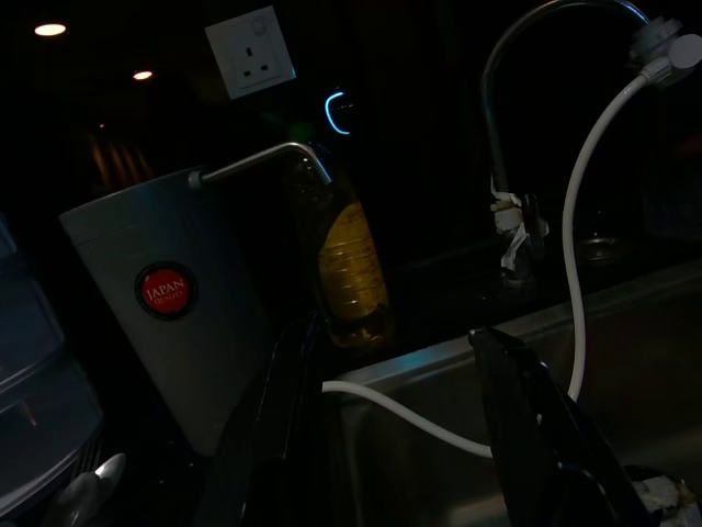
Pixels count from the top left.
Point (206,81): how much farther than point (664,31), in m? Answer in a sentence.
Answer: Point (206,81) sits deeper in the scene than point (664,31), by 0.095 meters.
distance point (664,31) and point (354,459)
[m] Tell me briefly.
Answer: distance from point (664,31) to point (354,459) is roughly 0.482 meters
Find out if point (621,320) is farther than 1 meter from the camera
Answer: No
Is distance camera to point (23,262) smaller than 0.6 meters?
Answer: Yes
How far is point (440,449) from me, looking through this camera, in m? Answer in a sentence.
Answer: As far as I can tell, point (440,449) is 0.464 meters from the camera.
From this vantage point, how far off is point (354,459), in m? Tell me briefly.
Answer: In camera coordinates, point (354,459) has a depth of 0.419 meters.
